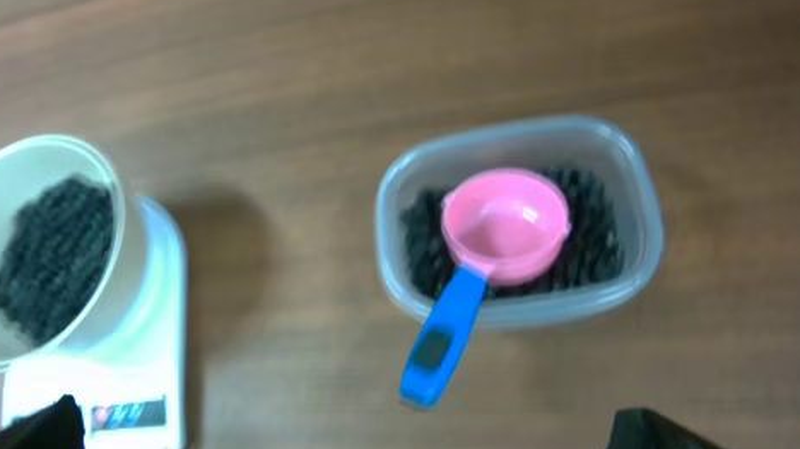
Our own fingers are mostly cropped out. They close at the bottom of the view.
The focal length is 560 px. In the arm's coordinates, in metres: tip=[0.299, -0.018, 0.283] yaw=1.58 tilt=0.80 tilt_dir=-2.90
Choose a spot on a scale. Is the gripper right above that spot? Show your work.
Scale: pixel (122, 376)
Going straight down, the gripper lands at: (457, 428)
Error right in the image ≈ -0.246 m
Error up in the image ≈ 0.035 m
Image right, in the arm's axes = (cos(yaw), sin(yaw)) = (cos(1.58), sin(1.58)) = (-0.009, 1.000)
Image up, in the arm's axes = (-sin(yaw), cos(yaw)) = (-1.000, -0.009)
Move = error right · image right + error up · image up = -0.246 · (-0.009, 1.000) + 0.035 · (-1.000, -0.009) = (-0.033, -0.246) m
Goal = tip + move = (0.299, -0.018) + (-0.033, -0.246) = (0.266, -0.264) m
Length of the move = √((-0.033)² + (-0.246)²) = 0.248 m
Lined up (within 0.02 m)? 0.248 ≥ 0.02, so no
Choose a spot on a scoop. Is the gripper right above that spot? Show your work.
Scoop: pixel (505, 210)
Going straight down, the gripper lands at: (457, 428)
Error right in the image ≈ 0.041 m
Error up in the image ≈ 0.137 m
Image right, in the arm's axes = (cos(yaw), sin(yaw)) = (cos(1.58), sin(1.58)) = (-0.009, 1.000)
Image up, in the arm's axes = (-sin(yaw), cos(yaw)) = (-1.000, -0.009)
Move = error right · image right + error up · image up = 0.041 · (-0.009, 1.000) + 0.137 · (-1.000, -0.009) = (-0.137, 0.040) m
Goal = tip + move = (0.299, -0.018) + (-0.137, 0.040) = (0.162, 0.022) m
Length of the move = √((-0.137)² + 0.040²) = 0.143 m
Lined up (within 0.02 m)? 0.143 ≥ 0.02, so no
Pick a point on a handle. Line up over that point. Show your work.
Handle: pixel (448, 326)
Going straight down, the gripper lands at: (457, 428)
Error right in the image ≈ 0.003 m
Error up in the image ≈ 0.053 m
Image right, in the arm's axes = (cos(yaw), sin(yaw)) = (cos(1.58), sin(1.58)) = (-0.009, 1.000)
Image up, in the arm's axes = (-sin(yaw), cos(yaw)) = (-1.000, -0.009)
Move = error right · image right + error up · image up = 0.003 · (-0.009, 1.000) + 0.053 · (-1.000, -0.009) = (-0.053, 0.003) m
Goal = tip + move = (0.299, -0.018) + (-0.053, 0.003) = (0.246, -0.015) m
Length of the move = √((-0.053)² + 0.003²) = 0.053 m
Lined up already (within 0.02 m)? 0.053 ≥ 0.02, so no
